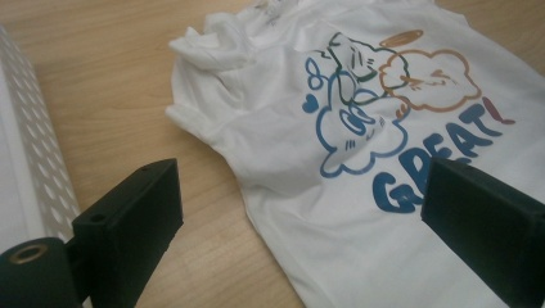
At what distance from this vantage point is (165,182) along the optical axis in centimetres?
7.9

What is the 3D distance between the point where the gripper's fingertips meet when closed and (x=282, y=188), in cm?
9.0

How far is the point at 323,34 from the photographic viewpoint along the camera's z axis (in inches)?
11.45

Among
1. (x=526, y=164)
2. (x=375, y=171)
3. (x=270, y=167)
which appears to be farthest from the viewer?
(x=526, y=164)

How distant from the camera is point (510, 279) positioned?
6.4 centimetres

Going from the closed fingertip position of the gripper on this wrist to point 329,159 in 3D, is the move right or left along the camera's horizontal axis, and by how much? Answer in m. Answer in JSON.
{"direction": "right", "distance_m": 0.034}

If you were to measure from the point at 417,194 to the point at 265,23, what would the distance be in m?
0.22

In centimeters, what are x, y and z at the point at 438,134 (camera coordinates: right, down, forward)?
(14.6, -1.7, 24.1)

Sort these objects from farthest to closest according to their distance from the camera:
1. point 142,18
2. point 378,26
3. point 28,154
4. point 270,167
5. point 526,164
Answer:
point 378,26, point 142,18, point 526,164, point 270,167, point 28,154

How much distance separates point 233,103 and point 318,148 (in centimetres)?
7.6

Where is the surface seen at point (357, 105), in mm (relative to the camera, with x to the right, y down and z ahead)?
(76, -42, 244)

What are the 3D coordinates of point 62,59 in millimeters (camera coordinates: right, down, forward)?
(-182, -82, 240)

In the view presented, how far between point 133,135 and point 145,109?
0.082ft

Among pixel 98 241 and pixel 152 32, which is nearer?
pixel 98 241

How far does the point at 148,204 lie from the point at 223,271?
0.391 ft

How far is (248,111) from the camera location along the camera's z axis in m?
0.22

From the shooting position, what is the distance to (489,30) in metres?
0.33

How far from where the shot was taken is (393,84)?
0.27m

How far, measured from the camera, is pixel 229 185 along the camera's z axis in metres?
0.20

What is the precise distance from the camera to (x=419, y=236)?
196 mm

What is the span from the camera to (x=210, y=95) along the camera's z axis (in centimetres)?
22.2

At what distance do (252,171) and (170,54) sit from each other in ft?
0.48

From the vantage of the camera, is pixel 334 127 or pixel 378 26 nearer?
pixel 334 127

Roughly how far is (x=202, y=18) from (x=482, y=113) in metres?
0.29

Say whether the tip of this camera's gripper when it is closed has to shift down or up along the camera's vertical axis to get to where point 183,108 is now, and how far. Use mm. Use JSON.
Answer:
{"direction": "up", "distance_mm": 40}

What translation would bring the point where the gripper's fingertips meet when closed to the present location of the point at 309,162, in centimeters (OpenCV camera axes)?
(1.7, 0.0, 9.2)

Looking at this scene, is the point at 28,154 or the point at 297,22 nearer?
the point at 28,154
